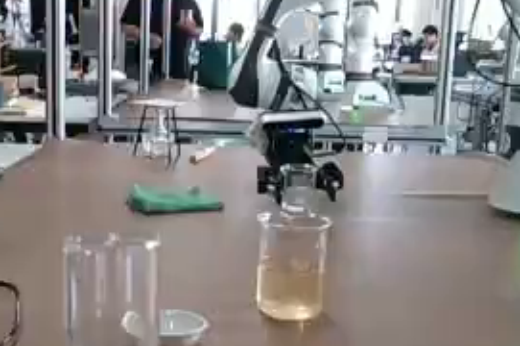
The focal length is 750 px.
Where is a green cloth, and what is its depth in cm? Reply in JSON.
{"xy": [146, 200], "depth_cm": 122.3}
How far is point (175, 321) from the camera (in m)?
0.691
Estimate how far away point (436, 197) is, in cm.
135.6
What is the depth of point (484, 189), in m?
1.441
